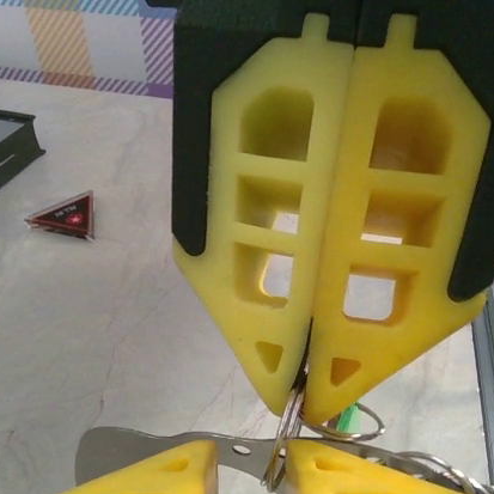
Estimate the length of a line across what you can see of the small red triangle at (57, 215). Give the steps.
Physical size ~ 5.6 cm
Opposite edges: (30, 215), (92, 215)
Size in the image = 92 - 30 = 62 px
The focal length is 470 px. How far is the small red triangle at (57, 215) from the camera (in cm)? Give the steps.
Distance = focal length * physical size / size in the image = 470 * 5.6 / 62 = 42.5 cm
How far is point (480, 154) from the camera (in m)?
0.065
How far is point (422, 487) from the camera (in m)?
0.070
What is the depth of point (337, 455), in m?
0.082
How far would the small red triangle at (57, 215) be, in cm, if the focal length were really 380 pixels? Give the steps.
Distance = focal length * physical size / size in the image = 380 * 5.6 / 62 = 34.3 cm
